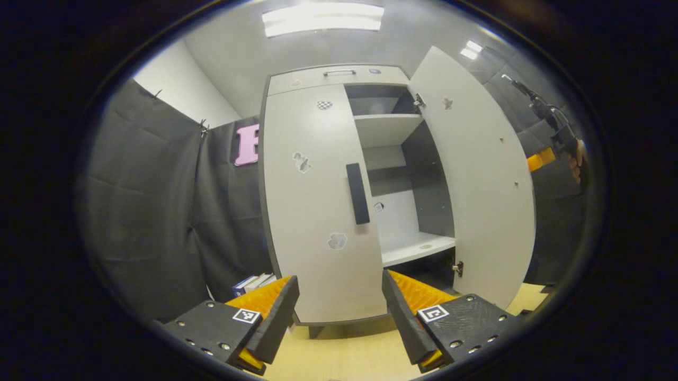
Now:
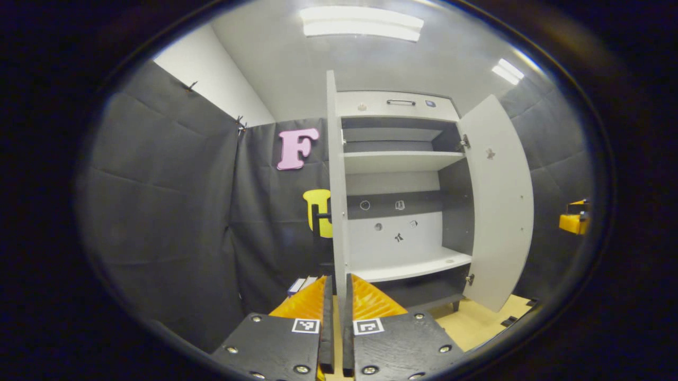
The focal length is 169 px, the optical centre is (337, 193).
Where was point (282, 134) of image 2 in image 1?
[239, 131]
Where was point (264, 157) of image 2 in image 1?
[223, 155]
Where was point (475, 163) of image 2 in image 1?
[434, 119]
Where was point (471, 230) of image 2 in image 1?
[447, 203]
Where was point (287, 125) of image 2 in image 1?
[246, 121]
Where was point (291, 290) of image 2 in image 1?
[238, 286]
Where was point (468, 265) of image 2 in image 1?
[452, 250]
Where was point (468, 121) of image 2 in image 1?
[417, 79]
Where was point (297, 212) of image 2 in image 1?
[255, 208]
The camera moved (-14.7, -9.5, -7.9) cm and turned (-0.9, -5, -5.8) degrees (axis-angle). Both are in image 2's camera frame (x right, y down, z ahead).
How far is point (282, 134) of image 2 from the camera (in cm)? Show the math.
Match in image 1: (239, 131)
Lens distortion: too large to triangulate
Depth by eye ≈ 109.5 cm
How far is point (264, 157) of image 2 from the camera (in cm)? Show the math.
Match in image 1: (223, 155)
Lens distortion: too large to triangulate
Depth by eye ≈ 105.5 cm
